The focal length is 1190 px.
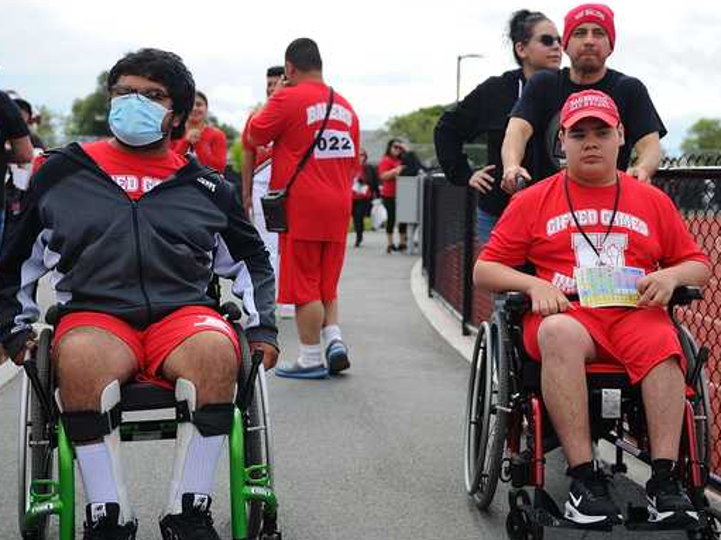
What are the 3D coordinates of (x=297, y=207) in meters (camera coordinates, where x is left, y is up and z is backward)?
(0.40, 0.39, -7.49)

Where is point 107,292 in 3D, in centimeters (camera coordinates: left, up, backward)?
(80, -7, -376)

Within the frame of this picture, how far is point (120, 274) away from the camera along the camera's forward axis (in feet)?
12.4

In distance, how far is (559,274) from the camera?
4.36 metres

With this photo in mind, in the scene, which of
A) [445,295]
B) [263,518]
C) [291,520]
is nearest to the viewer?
[263,518]

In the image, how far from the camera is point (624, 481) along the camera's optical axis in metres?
5.11

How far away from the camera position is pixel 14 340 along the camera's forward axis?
12.3 ft

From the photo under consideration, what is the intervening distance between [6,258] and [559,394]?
1.86 metres

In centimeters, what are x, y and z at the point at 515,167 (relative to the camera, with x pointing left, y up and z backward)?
(-65, 43, -500)

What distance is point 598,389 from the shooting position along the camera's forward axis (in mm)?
4036

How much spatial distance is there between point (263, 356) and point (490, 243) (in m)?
1.11

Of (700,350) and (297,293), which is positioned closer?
(700,350)

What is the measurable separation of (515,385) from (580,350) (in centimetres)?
33

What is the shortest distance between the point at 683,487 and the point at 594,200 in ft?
3.54

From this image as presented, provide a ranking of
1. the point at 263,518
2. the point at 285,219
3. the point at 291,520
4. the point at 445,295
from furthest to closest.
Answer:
the point at 445,295 → the point at 285,219 → the point at 291,520 → the point at 263,518

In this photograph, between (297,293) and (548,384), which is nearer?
(548,384)

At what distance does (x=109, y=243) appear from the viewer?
12.4ft

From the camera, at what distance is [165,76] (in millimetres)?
3988

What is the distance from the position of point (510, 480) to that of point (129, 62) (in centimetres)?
193

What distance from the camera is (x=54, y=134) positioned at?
63.7 meters

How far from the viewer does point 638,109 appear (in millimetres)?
5254

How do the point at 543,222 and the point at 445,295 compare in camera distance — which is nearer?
the point at 543,222

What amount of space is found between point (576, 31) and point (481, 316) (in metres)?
5.17
